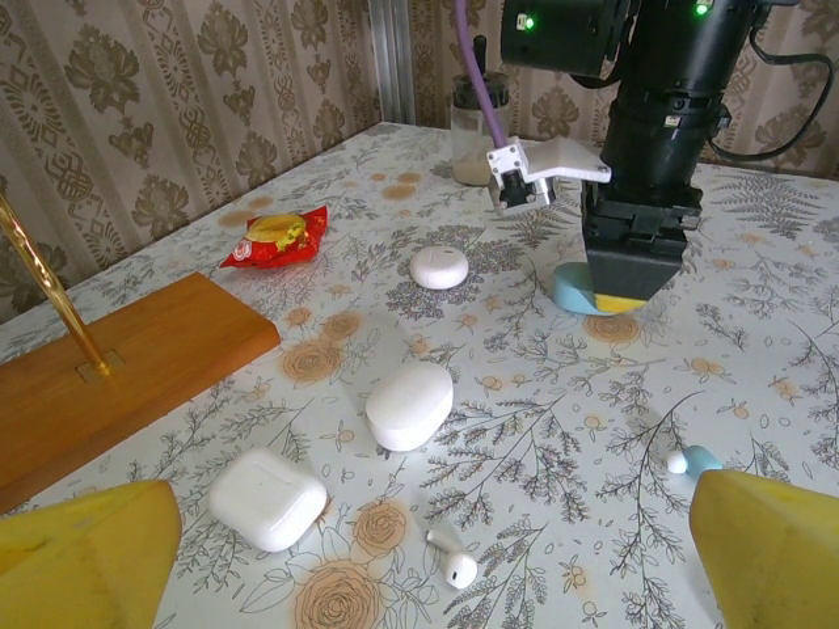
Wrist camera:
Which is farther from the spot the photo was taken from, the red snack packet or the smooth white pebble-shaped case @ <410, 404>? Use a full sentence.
Between the red snack packet and the smooth white pebble-shaped case @ <410, 404>, the one lying at greater depth is the red snack packet.
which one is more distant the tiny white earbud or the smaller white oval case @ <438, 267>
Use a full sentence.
As for the tiny white earbud and the smaller white oval case @ <438, 267>, the farther away is the smaller white oval case.
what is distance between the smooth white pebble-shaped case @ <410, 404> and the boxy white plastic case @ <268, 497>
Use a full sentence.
In the real scene, the smooth white pebble-shaped case @ <410, 404> and the boxy white plastic case @ <268, 497> are separated by 9.0cm, point to point.
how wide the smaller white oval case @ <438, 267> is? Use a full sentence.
The physical width of the smaller white oval case @ <438, 267> comes out to 4.8cm.
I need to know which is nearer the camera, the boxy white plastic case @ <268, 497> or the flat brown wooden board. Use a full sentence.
Of the boxy white plastic case @ <268, 497> and the flat brown wooden board, the lower depth value goes to the boxy white plastic case.
